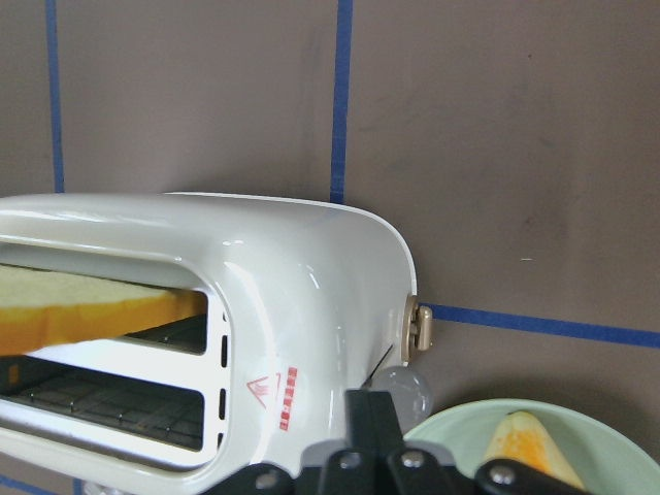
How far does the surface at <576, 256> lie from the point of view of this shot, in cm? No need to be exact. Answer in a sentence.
Relative to the camera, the surface at <576, 256> sits at a depth of 29 cm.
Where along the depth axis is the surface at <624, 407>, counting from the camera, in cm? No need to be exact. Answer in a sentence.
In this image, the depth of the surface at <624, 407> is roughly 30 cm.
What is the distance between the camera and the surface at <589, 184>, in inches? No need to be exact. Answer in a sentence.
From where the picture was taken, the surface at <589, 184> is about 11 in away.
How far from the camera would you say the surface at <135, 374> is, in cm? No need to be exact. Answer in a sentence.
Along the camera's viewing axis, the surface at <135, 374> is 20 cm out.
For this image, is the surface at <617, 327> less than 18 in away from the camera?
Yes
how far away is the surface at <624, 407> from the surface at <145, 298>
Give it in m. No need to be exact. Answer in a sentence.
The actual distance between the surface at <145, 298> and the surface at <624, 407> is close to 0.29 m.
